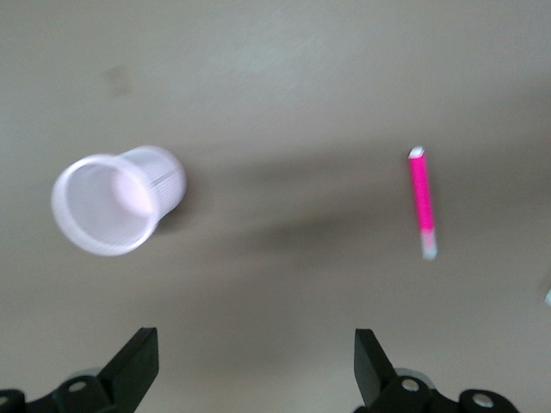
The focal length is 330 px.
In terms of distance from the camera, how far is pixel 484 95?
1.151ft

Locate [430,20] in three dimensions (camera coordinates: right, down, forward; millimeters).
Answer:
(152, -189, 329)

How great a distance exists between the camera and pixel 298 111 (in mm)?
357

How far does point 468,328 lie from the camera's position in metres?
0.441

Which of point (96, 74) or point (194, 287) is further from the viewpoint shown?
point (194, 287)

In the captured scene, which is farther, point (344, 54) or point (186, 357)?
point (186, 357)

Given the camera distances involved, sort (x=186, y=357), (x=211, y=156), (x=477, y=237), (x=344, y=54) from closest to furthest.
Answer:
(x=344, y=54) < (x=211, y=156) < (x=477, y=237) < (x=186, y=357)

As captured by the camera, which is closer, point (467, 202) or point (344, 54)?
point (344, 54)

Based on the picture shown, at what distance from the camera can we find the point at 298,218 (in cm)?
39.4

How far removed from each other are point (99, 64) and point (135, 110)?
0.185 ft

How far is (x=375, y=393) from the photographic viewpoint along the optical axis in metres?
0.115

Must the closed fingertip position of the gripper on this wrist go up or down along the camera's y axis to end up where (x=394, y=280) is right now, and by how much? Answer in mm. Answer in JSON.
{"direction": "down", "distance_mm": 27}

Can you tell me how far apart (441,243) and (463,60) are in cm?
20.5

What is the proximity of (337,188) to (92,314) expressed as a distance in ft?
1.167

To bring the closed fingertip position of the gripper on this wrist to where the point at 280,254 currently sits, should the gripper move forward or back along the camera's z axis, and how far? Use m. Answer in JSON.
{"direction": "forward", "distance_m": 0.244}

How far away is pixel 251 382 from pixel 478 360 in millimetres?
314

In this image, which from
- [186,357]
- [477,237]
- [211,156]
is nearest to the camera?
[211,156]

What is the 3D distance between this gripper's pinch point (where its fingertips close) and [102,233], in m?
0.214

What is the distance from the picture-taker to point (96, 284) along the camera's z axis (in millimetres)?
421

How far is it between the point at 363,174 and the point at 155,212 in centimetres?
22.6

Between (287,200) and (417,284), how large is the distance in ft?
0.650

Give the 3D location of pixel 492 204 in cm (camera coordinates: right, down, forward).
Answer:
(25.4, -0.7, 39.2)

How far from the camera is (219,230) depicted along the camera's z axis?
1.307 feet

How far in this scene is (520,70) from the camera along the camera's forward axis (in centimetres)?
34.3

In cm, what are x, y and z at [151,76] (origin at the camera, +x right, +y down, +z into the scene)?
(-13.2, -14.0, 34.6)

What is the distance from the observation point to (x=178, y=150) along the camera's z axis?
369 millimetres

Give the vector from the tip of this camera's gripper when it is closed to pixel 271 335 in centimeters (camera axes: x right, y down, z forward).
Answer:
(0.2, 10.4, 27.9)
